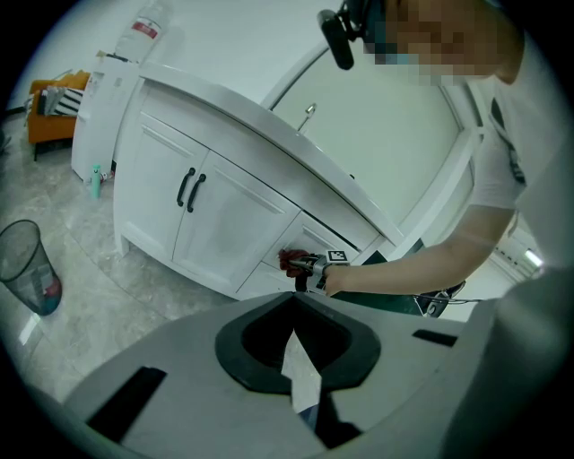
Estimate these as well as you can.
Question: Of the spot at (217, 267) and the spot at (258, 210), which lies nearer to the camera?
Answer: spot at (258, 210)

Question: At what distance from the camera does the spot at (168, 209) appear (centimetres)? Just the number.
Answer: 33.3

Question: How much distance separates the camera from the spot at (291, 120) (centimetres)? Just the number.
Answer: 73.9

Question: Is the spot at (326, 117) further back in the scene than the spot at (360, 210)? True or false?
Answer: true

